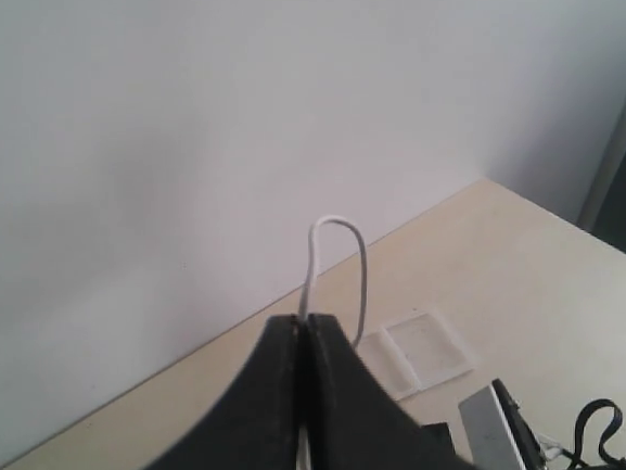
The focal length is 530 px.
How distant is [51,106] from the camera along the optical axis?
0.44 metres

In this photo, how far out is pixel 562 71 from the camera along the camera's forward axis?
1.01 m

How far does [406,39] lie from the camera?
67.8 cm

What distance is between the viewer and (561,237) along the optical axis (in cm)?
95.7

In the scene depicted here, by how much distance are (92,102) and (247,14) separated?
169 millimetres

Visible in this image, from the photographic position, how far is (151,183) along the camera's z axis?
55.2 cm

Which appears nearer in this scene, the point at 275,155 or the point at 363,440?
the point at 363,440

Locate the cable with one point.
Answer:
(362, 266)

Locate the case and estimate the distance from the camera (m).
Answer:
(419, 351), 0.780 m

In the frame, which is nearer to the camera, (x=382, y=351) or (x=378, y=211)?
(x=382, y=351)

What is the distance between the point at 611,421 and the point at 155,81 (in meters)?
0.67

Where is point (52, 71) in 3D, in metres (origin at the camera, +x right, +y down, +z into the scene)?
(-0.210, -0.132, 0.424)

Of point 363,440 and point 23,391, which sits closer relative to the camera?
point 363,440

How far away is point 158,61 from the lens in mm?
477

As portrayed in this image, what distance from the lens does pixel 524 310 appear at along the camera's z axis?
836mm

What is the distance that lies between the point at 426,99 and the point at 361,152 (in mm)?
131

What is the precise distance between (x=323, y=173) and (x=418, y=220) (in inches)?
12.57

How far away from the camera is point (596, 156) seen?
143.2cm

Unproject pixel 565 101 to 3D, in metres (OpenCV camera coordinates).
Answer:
(0.515, -0.273, 1.103)

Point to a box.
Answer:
(500, 436)
